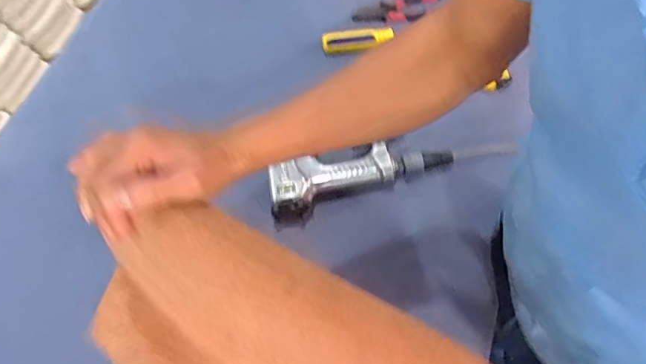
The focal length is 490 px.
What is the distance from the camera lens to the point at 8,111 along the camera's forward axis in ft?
5.09

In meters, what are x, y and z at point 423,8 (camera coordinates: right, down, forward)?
(0.169, -0.290, 0.812)

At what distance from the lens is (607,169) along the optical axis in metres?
0.28

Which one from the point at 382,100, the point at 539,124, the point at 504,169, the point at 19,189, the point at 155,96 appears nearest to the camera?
the point at 539,124

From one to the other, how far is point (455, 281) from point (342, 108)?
1.023ft

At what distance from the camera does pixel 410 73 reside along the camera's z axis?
41.5cm

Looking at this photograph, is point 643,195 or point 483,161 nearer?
point 643,195

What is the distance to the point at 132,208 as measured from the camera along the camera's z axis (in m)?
0.37

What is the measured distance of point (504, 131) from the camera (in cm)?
67.4

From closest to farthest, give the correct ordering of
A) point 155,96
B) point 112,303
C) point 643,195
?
point 643,195
point 112,303
point 155,96

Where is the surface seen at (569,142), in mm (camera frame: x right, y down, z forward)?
(160, -26, 308)

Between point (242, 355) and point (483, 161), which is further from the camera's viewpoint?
point (483, 161)

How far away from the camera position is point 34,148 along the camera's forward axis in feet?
2.74

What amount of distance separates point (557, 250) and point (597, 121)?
0.14 m

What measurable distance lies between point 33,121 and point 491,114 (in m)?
0.72

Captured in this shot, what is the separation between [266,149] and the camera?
0.42 m

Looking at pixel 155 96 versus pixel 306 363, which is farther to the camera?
pixel 155 96

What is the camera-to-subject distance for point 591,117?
0.910 ft

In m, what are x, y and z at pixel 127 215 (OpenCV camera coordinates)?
(-0.145, 0.025, 0.378)

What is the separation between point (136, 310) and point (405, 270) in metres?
0.32

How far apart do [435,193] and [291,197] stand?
20.1 centimetres

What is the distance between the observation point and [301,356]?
36.2cm

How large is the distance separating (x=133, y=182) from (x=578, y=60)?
30.9cm
